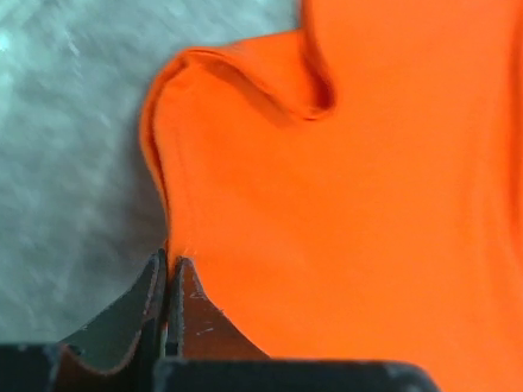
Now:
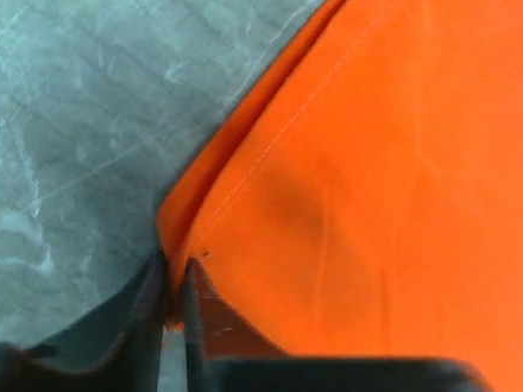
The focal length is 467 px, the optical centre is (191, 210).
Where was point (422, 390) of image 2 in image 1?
on the gripper
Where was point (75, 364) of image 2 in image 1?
on the gripper
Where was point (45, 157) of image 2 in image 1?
out of view
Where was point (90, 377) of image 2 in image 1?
on the gripper
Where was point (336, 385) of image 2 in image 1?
on the gripper
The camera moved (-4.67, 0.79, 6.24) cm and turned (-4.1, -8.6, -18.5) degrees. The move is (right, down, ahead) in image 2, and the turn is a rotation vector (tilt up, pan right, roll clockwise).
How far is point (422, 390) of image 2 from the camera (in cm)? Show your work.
Match in image 1: it moves with the camera, so can't triangulate
Depth ≈ 3.2 cm
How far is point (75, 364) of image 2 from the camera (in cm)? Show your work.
Match in image 1: it moves with the camera, so can't triangulate
Depth ≈ 6.7 cm
